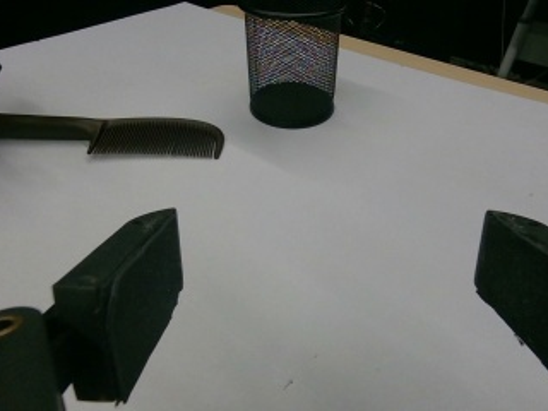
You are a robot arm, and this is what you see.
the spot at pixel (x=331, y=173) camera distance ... 29.1 cm
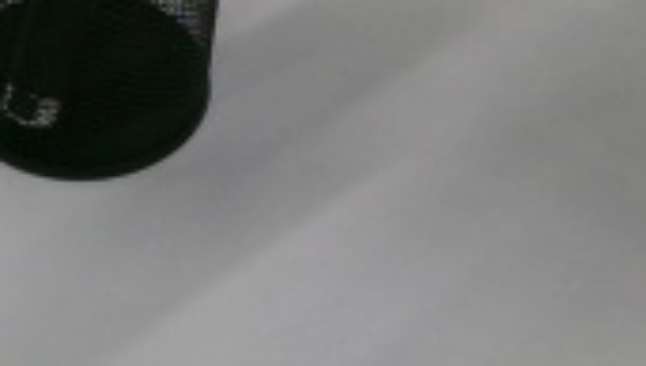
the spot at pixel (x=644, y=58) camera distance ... 33.4 cm
